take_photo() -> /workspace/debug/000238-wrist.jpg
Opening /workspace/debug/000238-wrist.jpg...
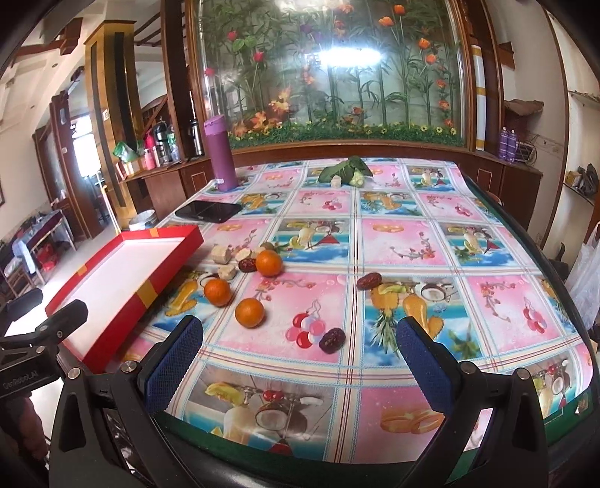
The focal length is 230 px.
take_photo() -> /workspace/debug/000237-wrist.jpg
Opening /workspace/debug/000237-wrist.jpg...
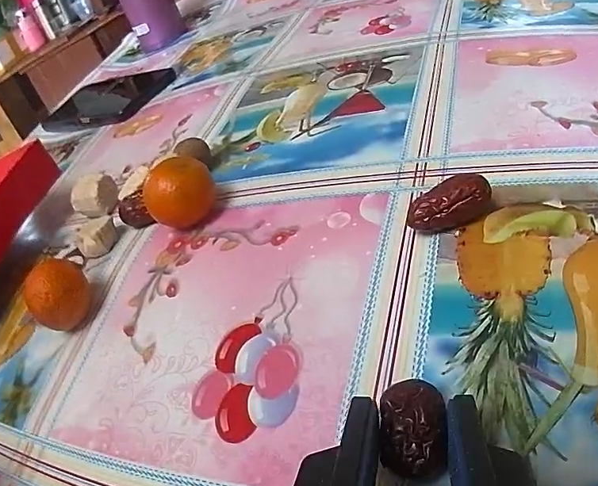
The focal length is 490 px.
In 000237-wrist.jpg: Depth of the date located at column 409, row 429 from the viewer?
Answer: 11.1 centimetres.
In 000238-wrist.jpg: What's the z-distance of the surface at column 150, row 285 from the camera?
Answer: 23.8 centimetres.
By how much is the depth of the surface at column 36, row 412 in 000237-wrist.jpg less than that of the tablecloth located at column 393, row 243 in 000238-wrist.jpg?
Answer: 14.5 centimetres.
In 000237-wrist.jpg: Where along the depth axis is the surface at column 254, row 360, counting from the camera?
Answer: 16.1 centimetres.
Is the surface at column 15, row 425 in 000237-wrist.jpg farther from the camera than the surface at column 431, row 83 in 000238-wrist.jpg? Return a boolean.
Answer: False
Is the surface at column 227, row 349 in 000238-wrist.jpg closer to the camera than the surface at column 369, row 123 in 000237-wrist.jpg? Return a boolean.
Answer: True
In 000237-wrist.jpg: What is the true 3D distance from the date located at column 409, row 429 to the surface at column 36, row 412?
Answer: 16.5 centimetres.
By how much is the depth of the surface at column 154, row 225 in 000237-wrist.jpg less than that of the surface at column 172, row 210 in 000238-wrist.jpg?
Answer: 137.7 centimetres.
